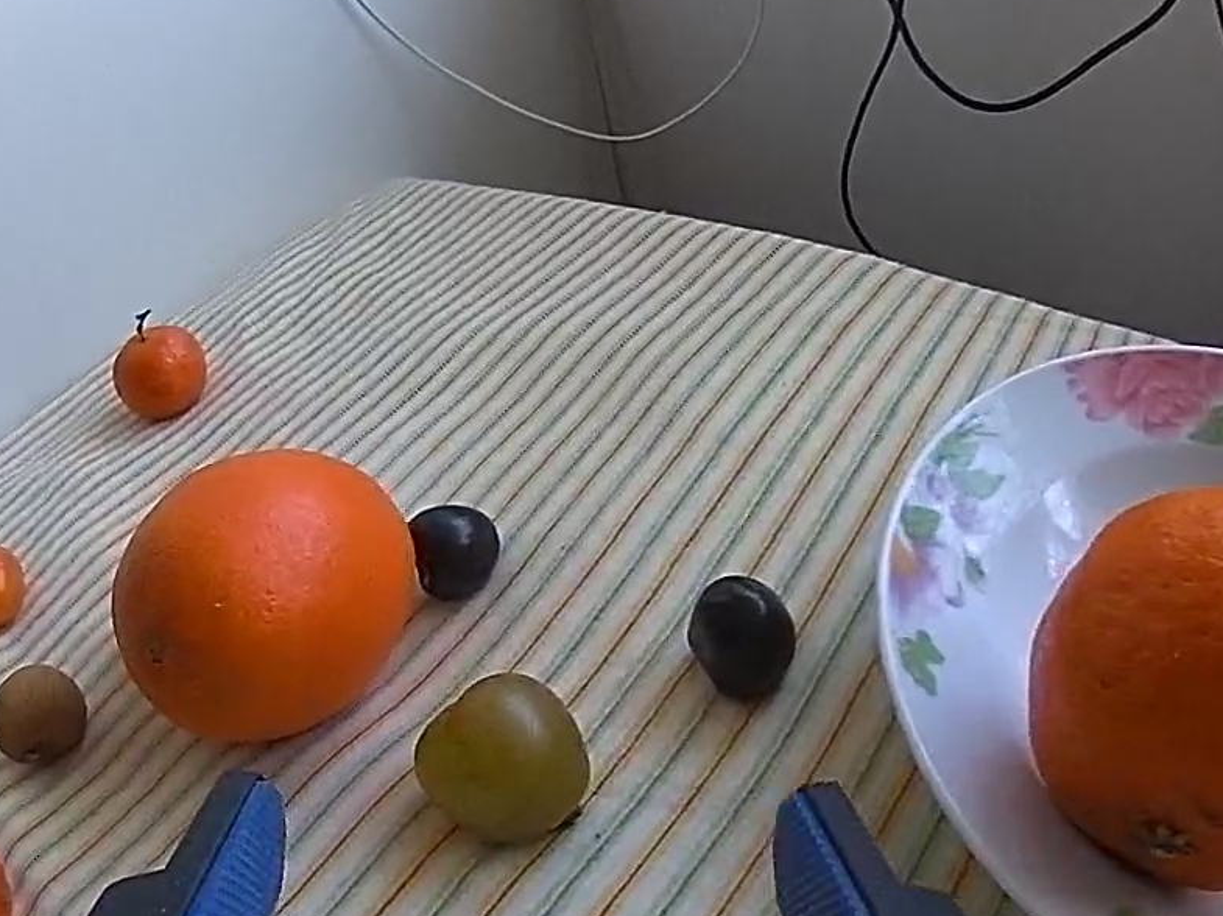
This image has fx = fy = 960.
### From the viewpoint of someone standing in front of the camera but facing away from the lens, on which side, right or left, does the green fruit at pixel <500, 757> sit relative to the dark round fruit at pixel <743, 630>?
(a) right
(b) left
(b) left

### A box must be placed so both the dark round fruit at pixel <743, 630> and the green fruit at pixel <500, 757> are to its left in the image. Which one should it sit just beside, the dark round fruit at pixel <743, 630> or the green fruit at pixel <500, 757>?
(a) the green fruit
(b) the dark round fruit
(b) the dark round fruit

